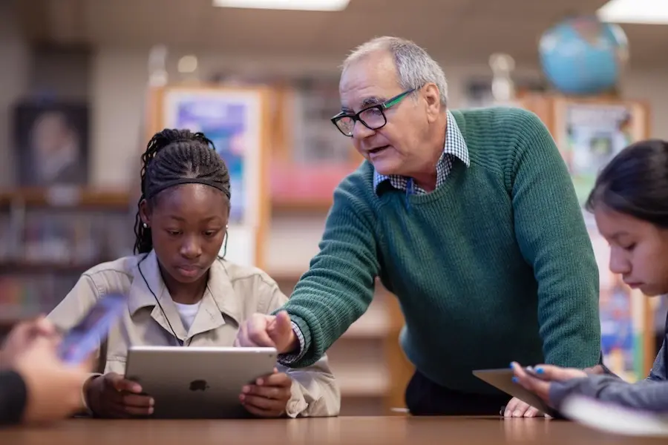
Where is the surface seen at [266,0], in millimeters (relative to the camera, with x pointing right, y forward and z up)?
(-463, 5688, 1515)

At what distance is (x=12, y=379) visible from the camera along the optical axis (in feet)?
3.84

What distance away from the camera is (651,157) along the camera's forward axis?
1.50 metres

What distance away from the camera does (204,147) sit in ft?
6.11

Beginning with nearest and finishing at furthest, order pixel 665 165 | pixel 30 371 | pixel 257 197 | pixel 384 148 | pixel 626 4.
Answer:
1. pixel 30 371
2. pixel 665 165
3. pixel 384 148
4. pixel 257 197
5. pixel 626 4

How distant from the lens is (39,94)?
6.69 m

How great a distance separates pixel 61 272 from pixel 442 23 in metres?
3.34

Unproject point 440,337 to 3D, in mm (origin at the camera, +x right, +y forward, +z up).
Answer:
(248, 1939, -268)

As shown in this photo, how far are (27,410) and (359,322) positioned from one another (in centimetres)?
363

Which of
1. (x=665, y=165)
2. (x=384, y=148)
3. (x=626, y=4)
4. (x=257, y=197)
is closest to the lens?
(x=665, y=165)

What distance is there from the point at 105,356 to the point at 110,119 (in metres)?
5.36

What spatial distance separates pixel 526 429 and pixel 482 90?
6.19m

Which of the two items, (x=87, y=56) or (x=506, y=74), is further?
(x=87, y=56)

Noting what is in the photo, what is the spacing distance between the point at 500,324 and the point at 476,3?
14.0 ft

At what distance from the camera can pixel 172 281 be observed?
1.86m

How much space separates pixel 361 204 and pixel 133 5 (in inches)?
172

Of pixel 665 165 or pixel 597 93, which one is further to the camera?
pixel 597 93

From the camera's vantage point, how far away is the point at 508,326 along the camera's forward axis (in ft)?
6.19

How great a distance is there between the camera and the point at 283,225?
4.69 m

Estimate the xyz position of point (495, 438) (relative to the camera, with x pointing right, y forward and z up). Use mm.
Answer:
(212, 1097, -284)

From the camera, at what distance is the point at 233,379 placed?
145 cm

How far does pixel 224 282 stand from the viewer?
73.3 inches

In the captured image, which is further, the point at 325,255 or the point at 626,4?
the point at 626,4
